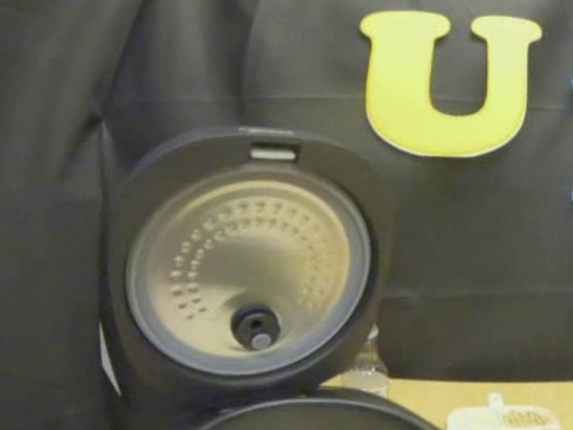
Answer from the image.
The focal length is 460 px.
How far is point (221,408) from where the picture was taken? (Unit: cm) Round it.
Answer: 39 cm
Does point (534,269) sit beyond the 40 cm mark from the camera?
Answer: Yep
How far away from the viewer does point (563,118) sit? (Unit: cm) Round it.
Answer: 71 cm
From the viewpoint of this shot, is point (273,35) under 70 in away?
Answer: Yep
